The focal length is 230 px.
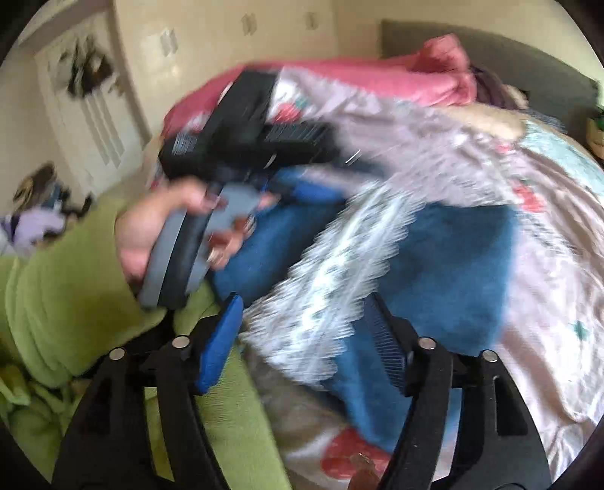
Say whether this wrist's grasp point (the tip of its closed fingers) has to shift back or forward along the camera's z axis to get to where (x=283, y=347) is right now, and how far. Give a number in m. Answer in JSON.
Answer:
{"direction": "forward", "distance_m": 0.020}

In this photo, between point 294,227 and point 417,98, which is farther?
point 417,98

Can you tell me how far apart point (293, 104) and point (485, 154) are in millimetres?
487

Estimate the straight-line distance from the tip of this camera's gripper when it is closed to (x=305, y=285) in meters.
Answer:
0.055

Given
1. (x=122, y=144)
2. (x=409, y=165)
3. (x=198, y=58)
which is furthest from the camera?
(x=122, y=144)

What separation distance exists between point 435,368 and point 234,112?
0.188 meters

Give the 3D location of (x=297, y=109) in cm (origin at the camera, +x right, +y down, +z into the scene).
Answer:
(-1.0, -34.7, 54.9)

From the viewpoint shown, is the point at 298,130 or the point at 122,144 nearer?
the point at 298,130

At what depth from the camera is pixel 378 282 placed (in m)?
0.178

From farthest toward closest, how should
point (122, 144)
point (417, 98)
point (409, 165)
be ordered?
1. point (122, 144)
2. point (417, 98)
3. point (409, 165)

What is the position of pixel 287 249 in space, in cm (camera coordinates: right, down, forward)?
(-1.4, 0.9, 22.8)

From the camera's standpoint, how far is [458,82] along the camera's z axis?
704 mm

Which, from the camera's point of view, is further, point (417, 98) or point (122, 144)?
point (122, 144)

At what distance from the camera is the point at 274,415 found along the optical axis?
15.5 centimetres

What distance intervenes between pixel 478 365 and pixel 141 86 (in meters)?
2.323

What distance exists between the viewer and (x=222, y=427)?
0.389 feet

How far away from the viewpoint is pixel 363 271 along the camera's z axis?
0.185 meters

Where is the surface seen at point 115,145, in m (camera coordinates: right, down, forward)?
(-2.012, -1.027, 1.757)

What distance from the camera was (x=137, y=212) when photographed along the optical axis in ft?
0.453

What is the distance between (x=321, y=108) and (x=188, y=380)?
636mm

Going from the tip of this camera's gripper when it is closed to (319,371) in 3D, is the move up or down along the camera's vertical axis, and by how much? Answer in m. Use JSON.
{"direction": "down", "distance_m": 0.054}

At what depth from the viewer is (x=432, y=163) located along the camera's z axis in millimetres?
327

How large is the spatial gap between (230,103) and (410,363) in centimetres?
19.2

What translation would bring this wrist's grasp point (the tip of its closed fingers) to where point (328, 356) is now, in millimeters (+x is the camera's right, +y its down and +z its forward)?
(19, 47, 22)

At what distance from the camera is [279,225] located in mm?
242

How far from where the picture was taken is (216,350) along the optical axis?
0.272 feet

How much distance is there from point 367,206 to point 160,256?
0.186 metres
